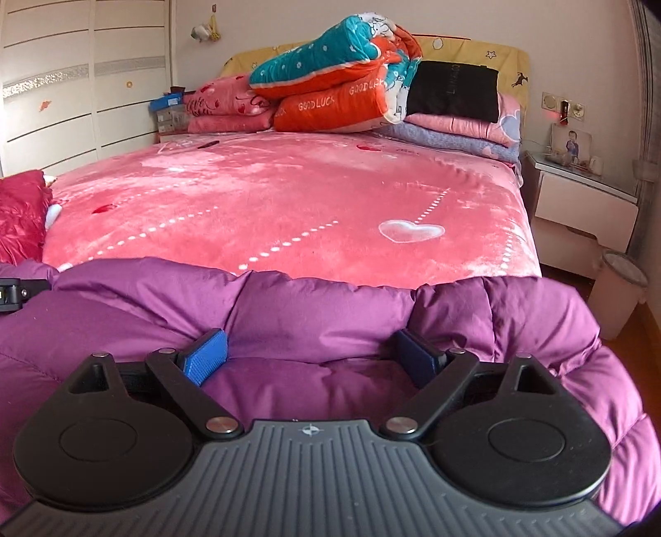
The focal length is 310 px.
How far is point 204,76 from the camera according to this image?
1.859 m

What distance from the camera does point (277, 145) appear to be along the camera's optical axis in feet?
2.956

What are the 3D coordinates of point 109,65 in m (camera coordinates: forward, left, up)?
(1.460, 1.605, 1.514)

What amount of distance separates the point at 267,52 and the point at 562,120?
1675 mm

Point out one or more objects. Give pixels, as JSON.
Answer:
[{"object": "bin", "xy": [620, 289]}, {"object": "nightstand", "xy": [586, 193]}]

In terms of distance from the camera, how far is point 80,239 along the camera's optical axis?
1.075 feet

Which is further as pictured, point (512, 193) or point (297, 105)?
point (297, 105)

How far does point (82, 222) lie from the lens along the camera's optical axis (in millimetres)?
381

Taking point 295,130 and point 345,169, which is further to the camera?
point 295,130

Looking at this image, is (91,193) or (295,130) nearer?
(91,193)

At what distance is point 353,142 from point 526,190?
2.423 ft

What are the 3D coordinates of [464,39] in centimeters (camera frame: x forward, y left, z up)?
(100.2, -64.7, 105.5)

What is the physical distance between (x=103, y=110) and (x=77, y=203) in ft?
6.202

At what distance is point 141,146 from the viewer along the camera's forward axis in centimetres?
199.5

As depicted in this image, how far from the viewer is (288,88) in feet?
3.488

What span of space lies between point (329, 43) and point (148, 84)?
1895mm

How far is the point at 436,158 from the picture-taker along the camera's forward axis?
851 mm

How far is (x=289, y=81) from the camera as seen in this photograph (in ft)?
3.360
